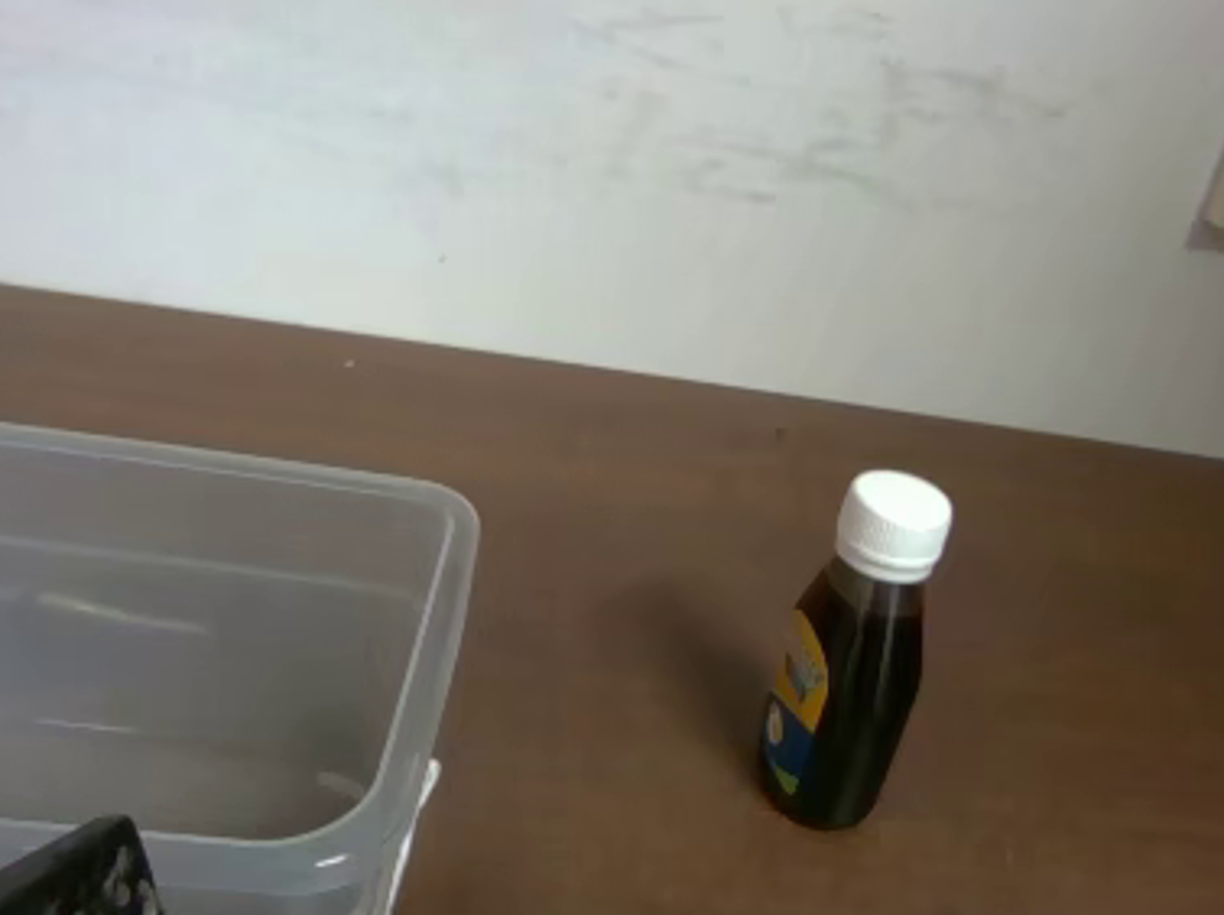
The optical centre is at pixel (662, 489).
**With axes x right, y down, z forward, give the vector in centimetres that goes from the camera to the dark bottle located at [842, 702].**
(5.3, 6.3, 31.3)

